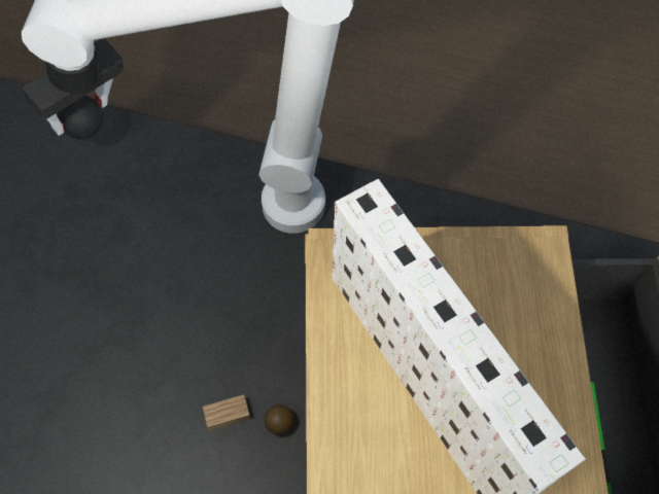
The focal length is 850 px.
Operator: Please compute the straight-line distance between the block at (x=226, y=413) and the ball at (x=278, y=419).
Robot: ~0.08 m
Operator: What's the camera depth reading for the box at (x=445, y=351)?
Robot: ~0.74 m
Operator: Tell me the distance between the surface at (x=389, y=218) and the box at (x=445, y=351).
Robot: ~0.14 m
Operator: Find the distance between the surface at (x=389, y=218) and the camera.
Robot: ~0.80 m
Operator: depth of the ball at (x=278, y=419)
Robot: ~1.19 m
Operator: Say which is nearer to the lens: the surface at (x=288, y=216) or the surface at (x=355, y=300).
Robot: the surface at (x=355, y=300)
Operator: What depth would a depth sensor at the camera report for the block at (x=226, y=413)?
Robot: ~1.22 m
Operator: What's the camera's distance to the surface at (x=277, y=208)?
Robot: ~1.35 m
